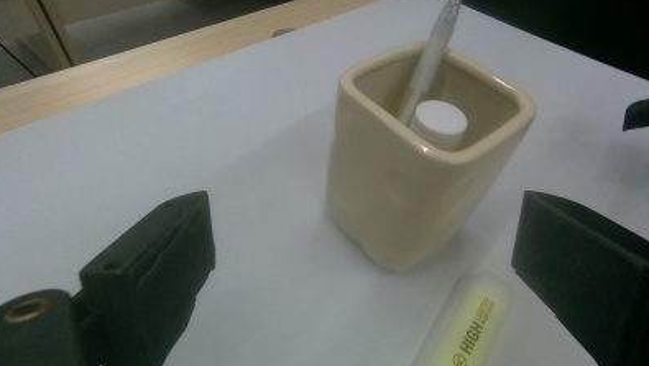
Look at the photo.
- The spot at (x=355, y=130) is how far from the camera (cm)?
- Around 17.8 cm.
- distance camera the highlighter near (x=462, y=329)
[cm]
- It's roughly 19.4 cm from the lens.
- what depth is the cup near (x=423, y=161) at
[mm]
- Estimated at 152 mm.
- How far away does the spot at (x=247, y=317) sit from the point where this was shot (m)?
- About 0.203 m from the camera.
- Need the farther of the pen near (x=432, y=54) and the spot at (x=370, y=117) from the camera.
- It's the pen near (x=432, y=54).
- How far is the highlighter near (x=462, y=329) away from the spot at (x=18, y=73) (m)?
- Somewhere around 1.739 m.
